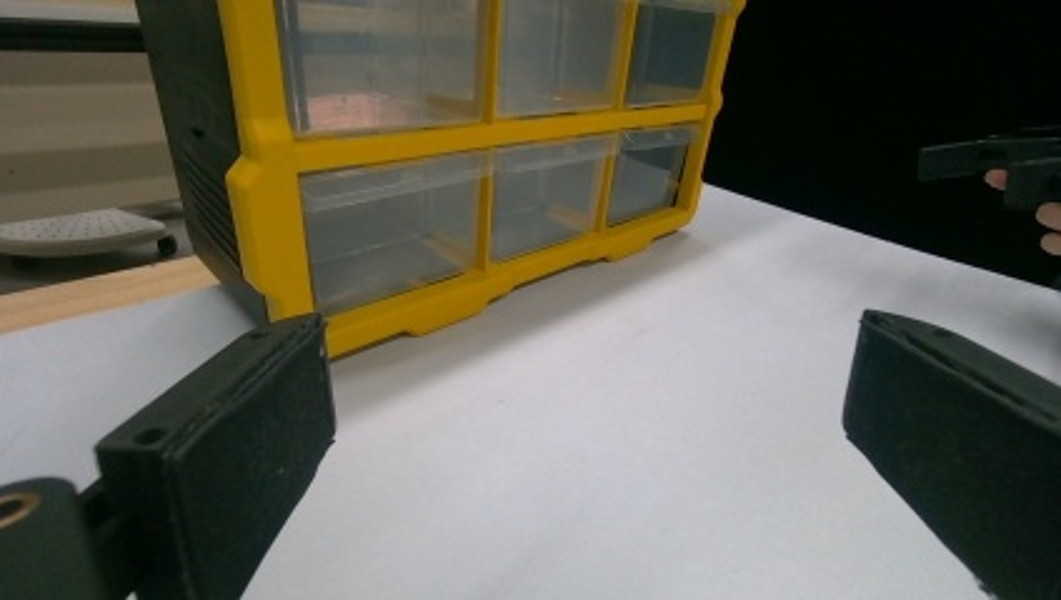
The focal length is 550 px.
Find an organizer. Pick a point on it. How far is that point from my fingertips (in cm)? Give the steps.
Where the fingertips would meet: pixel (577, 336), depth ≈ 11.4 cm
Organizer: pixel (431, 148), depth ≈ 28.7 cm
Forward = object depth - fingertip depth = 28.7 - 11.4 = 17.3 cm
Right of the fingertips ≈ -6.2 cm
Down from the fingertips ≈ -8.8 cm
Straight-line distance = √(forward² + right² + down²) = √(17.3² + (-6.2)² + (-8.8)²) = 20.4 cm
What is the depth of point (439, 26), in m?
0.268
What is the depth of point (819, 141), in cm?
88.6
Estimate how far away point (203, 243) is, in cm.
32.6
